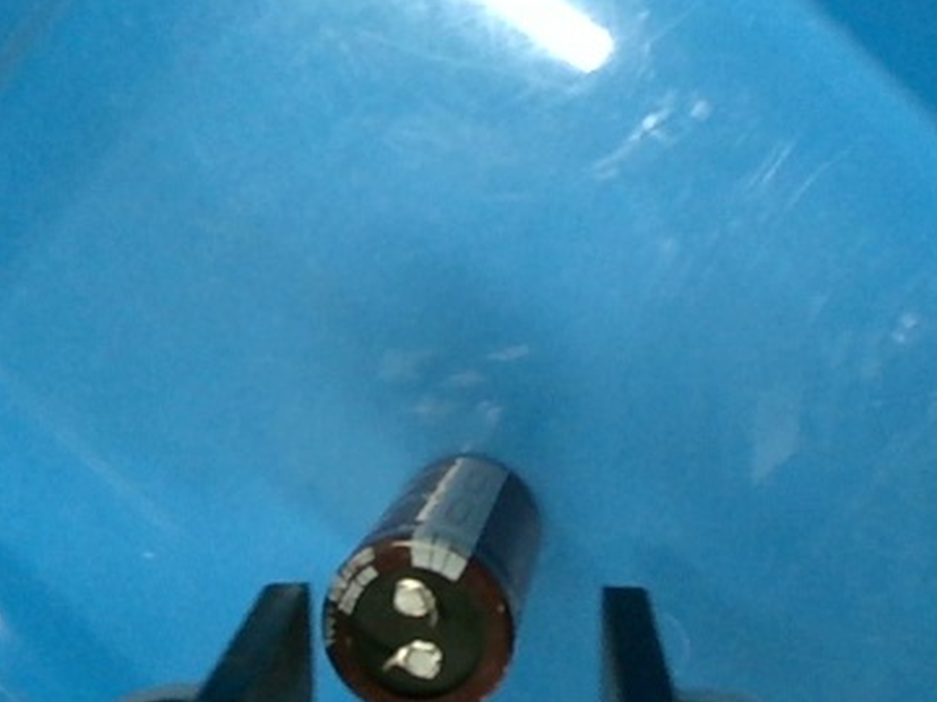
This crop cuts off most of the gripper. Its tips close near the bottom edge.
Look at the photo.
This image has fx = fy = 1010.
What horizontal-and-vertical displacement aligns the gripper with the blue tray located at (x=925, y=53) in cm? Number only. Positive means right and up. 7.9, 10.2
What horizontal-and-vertical displacement aligns the gripper with the capacitor located at (x=428, y=588) in cm? Number only. Count right and up as positive. -0.3, 1.9
I'd like the distance from the camera to the blue tray located at (x=925, y=53). I need it in cm. Number only. 16.8
